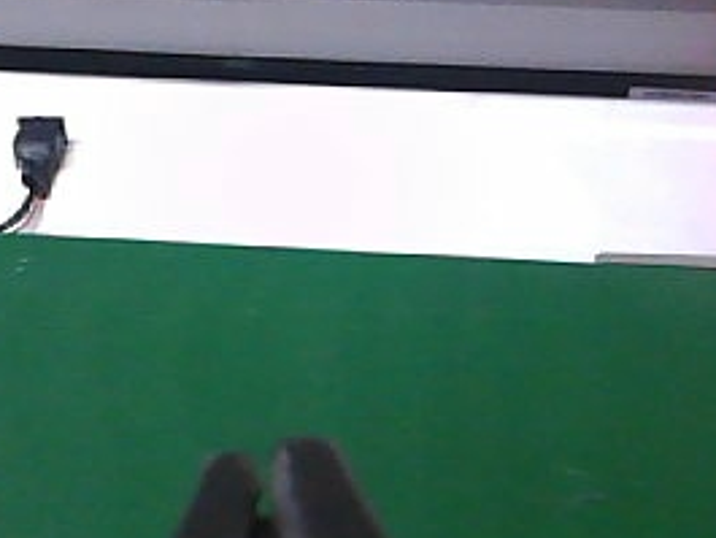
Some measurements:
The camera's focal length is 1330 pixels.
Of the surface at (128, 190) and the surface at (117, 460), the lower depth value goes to the surface at (117, 460).
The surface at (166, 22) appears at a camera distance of 59.9 centimeters.
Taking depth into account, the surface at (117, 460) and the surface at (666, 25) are 32.0 centimeters apart.
